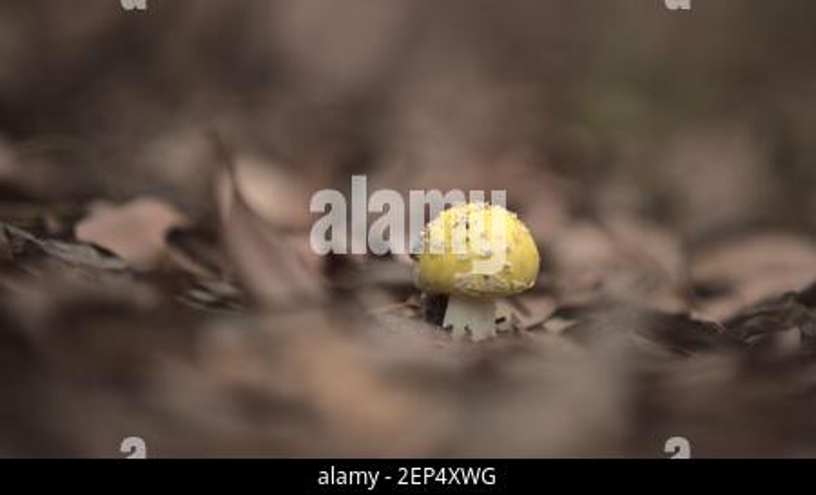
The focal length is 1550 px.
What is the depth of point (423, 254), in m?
0.530
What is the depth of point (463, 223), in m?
0.524
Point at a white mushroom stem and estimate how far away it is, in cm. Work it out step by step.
Position in the image: (470, 316)
Edge pixels: (445, 310), (494, 323)
Apparent size = sqrt((494 - 445)^2 + (323 - 310)^2) = 51 px
Physical size: about 1.7 cm
Distance = focal length * physical size / apparent size = 1550 * 1.7 / 51 = 51.7 cm
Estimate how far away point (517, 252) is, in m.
0.524
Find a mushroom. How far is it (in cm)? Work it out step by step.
Position in the image: (476, 263)
Edge pixels: (456, 336), (492, 205)
Apparent size = sqrt((492 - 456)^2 + (336 - 205)^2) = 136 px
Physical size: about 4.6 cm
Distance = focal length * physical size / apparent size = 1550 * 4.6 / 136 = 52.4 cm
